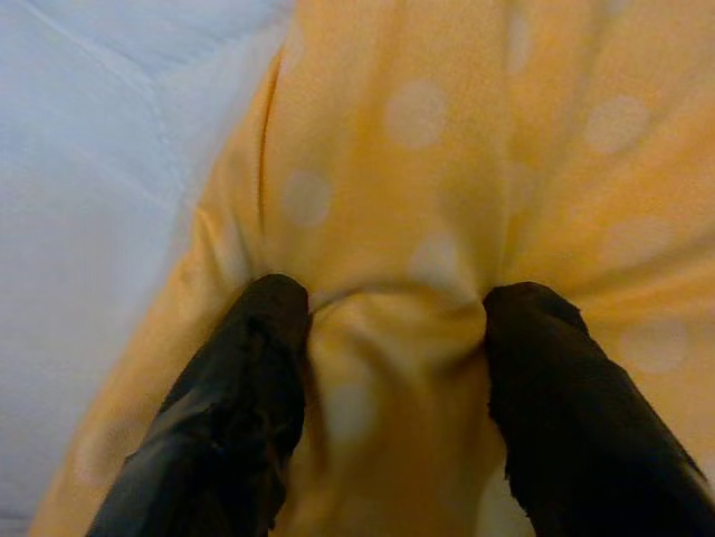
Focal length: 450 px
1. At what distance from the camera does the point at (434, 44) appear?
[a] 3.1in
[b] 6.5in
a
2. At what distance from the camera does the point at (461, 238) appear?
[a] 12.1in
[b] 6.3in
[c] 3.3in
c
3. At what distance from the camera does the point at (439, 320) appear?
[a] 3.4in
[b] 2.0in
a
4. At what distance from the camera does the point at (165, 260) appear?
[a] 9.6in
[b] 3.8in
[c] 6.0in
b
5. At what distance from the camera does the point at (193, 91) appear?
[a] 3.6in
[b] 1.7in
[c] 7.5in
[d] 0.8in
a
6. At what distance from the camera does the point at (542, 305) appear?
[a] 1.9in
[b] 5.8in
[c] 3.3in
c
